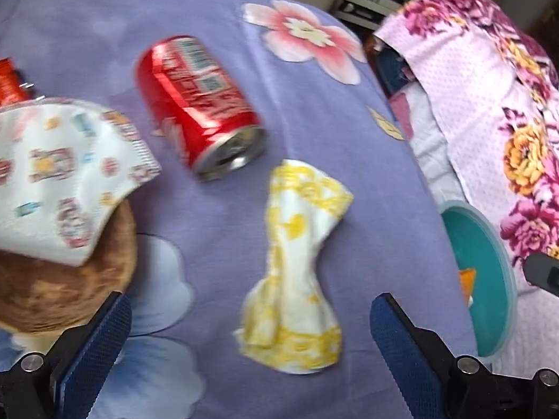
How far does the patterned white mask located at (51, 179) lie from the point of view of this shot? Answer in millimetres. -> 145mm
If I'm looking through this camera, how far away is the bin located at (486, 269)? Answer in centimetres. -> 42.1cm
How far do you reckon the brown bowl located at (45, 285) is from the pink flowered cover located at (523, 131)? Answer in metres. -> 0.658m
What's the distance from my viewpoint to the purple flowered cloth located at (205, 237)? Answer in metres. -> 0.199m
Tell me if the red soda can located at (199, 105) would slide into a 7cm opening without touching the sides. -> yes
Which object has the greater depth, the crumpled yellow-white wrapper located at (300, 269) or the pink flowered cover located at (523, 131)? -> the pink flowered cover
